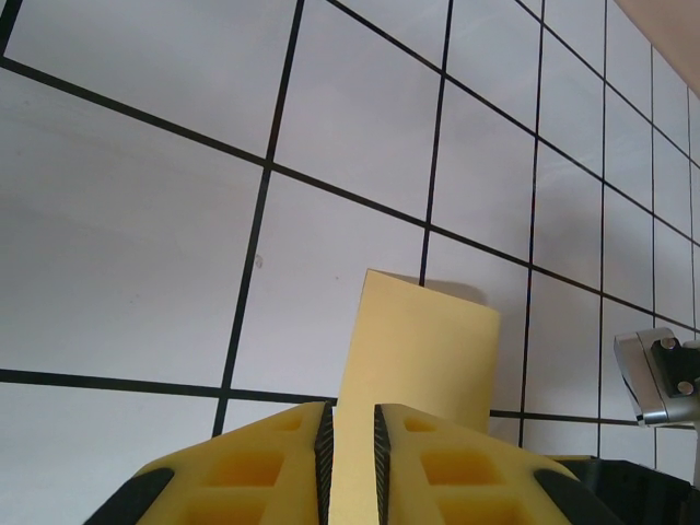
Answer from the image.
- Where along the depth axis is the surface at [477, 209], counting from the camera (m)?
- It's 0.274 metres away.
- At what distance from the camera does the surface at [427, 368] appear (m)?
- It's about 0.233 metres away.
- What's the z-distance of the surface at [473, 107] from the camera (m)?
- Looks like 0.281 metres.
